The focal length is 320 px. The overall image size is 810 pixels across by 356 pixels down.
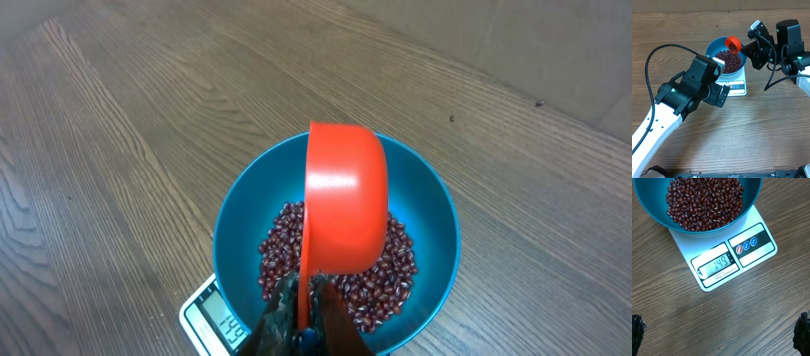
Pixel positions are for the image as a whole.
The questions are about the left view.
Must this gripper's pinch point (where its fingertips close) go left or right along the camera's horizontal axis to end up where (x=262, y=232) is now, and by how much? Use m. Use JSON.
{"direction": "left", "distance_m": 0.044}

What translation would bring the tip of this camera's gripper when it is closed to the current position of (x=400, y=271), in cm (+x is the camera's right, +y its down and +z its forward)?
(6.7, 3.8, 14.9)

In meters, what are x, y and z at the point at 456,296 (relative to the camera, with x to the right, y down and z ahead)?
(0.124, 0.104, 0.277)

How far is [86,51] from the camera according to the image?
22.89 inches

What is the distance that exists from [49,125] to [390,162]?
20.72 inches

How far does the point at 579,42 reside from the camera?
302 millimetres

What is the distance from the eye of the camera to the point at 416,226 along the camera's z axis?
0.846 ft

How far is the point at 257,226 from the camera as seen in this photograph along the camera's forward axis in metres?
0.277

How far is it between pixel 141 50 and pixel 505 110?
57.1 cm

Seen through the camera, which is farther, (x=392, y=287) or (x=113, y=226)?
(x=113, y=226)

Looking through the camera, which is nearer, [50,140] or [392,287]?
[392,287]

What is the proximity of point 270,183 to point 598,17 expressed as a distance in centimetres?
32.1

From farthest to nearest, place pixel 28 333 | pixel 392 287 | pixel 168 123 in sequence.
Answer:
pixel 168 123 > pixel 28 333 > pixel 392 287

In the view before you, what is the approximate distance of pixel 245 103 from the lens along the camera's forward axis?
44.3 centimetres

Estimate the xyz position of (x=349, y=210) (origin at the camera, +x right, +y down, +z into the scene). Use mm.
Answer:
(11, 11, 101)

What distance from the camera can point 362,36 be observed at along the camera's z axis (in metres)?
0.479

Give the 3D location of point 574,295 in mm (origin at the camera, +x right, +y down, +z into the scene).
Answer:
(217, 99, 263)

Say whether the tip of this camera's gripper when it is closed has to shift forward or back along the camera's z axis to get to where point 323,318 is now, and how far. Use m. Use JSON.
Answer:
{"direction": "back", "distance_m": 0.028}

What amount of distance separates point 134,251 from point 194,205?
0.078 meters

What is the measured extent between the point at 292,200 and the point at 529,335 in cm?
22.3

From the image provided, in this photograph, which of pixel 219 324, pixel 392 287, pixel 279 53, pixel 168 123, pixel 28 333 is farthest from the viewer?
pixel 279 53

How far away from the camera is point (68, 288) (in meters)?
0.340

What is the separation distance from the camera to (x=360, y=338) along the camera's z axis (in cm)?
6.0

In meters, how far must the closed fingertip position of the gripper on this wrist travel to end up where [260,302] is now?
0.162

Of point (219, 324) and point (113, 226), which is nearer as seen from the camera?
point (219, 324)

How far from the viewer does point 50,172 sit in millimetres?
436

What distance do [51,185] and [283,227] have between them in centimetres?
35.3
